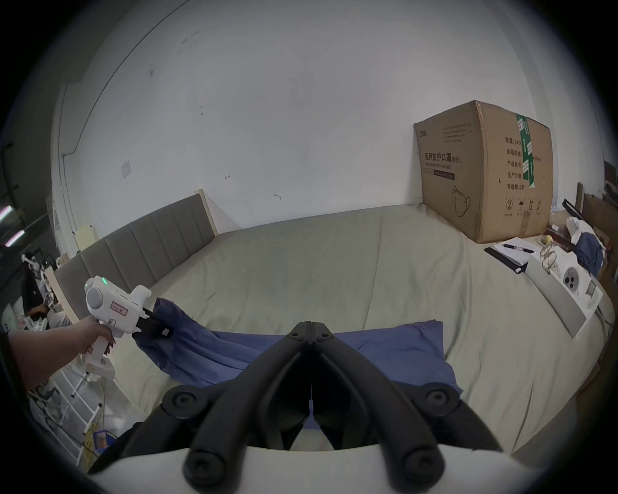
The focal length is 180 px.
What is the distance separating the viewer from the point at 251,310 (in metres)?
0.45

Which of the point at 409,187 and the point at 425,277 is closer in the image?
the point at 425,277

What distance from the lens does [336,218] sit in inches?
39.01

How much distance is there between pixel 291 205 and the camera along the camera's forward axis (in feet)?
3.86

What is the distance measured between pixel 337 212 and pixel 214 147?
0.98 m

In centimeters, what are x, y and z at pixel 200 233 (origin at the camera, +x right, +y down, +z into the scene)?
(-77.0, -10.2, 115.0)

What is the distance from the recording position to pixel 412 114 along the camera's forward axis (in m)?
0.78

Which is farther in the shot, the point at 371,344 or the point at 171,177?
the point at 171,177

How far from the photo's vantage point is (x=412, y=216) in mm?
794

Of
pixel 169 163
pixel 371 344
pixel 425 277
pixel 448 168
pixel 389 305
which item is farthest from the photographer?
pixel 169 163

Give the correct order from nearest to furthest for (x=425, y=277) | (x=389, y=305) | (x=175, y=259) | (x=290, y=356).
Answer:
(x=290, y=356), (x=389, y=305), (x=425, y=277), (x=175, y=259)

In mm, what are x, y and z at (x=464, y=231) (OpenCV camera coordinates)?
(621, -65, 557)

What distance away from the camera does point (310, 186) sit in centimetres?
110.0

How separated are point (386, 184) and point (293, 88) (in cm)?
82.3

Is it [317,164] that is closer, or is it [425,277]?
[425,277]

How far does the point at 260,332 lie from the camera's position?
0.37 meters

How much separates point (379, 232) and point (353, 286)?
0.36 meters

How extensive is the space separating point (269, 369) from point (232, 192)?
4.342 ft

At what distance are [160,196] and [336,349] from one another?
76.34 inches

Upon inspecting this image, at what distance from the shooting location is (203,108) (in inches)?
36.38

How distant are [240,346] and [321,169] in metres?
1.01

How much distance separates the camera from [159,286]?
0.70 m

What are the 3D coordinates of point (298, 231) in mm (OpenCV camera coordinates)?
(-54, -81, 936)
